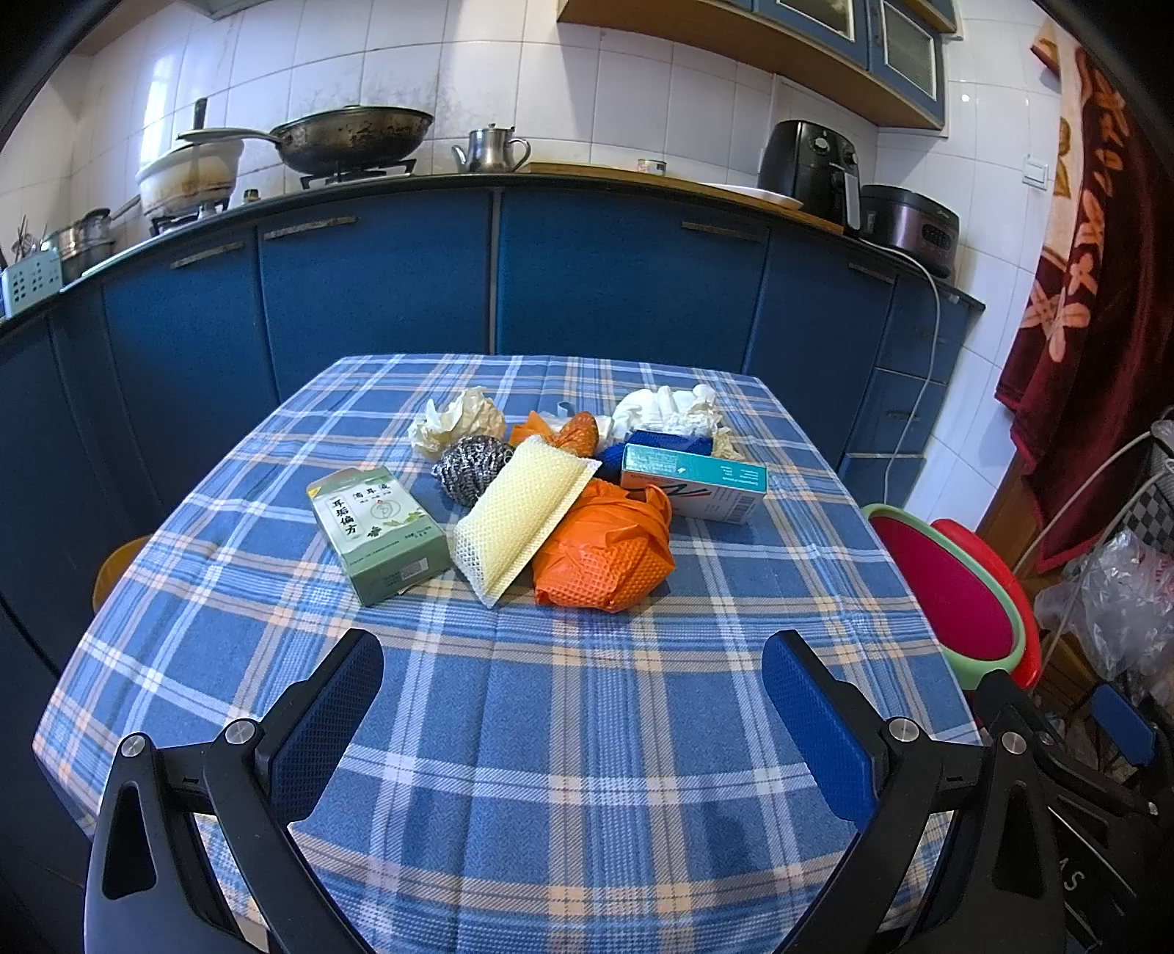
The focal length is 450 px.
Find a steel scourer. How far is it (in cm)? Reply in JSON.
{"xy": [470, 463], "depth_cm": 26.7}
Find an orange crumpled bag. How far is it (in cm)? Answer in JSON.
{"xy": [606, 555], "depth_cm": 21.2}
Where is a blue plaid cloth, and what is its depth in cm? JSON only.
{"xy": [514, 771], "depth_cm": 15.7}
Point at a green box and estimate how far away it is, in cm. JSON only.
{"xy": [378, 536], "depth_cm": 22.2}
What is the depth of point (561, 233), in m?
0.593
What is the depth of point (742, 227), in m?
0.627
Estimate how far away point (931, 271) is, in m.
0.771
